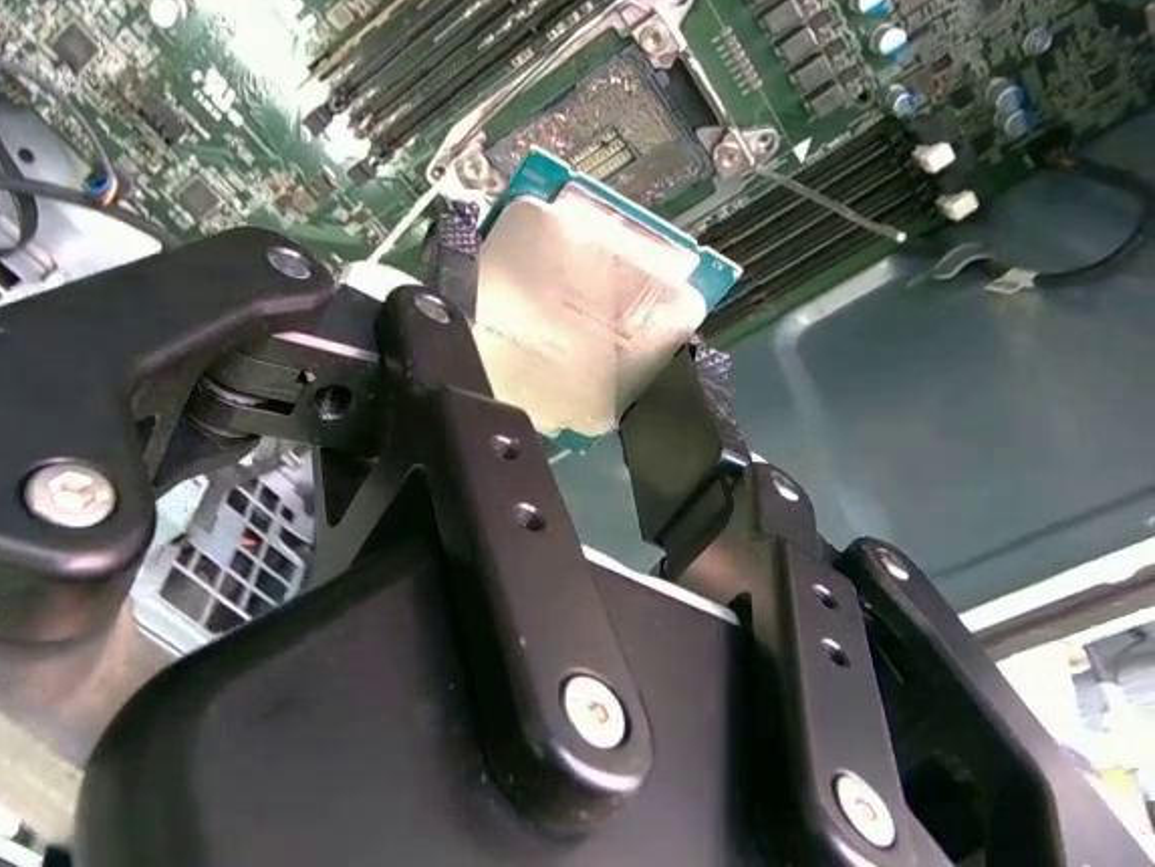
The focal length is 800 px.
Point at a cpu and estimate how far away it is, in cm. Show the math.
Location: (589, 313)
Edges: (478, 250), (664, 364)
Apparent size = √((664 − 478)² + (364 − 250)²) = 218 px
Actual size ≈ 4.0 cm
Depth = focal length × actual size ÷ apparent size = 800 × 4.0 ÷ 218 = 14.7 cm
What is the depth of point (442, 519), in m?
0.079
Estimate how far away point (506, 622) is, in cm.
6.5
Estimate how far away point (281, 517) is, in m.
0.361
